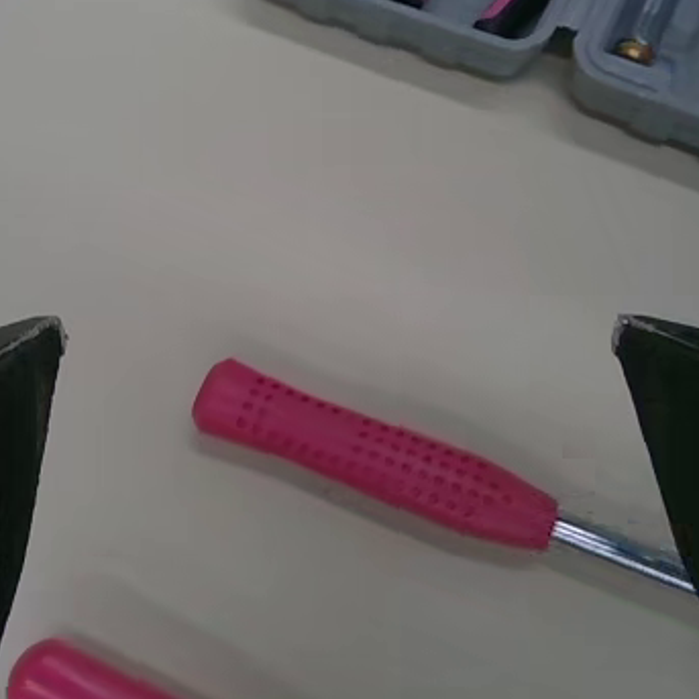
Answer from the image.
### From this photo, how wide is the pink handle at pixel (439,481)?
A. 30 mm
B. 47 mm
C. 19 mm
C.

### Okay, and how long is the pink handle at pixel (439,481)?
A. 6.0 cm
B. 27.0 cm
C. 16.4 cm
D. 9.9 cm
D.

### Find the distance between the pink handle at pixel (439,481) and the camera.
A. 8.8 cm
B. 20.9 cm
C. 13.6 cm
B.

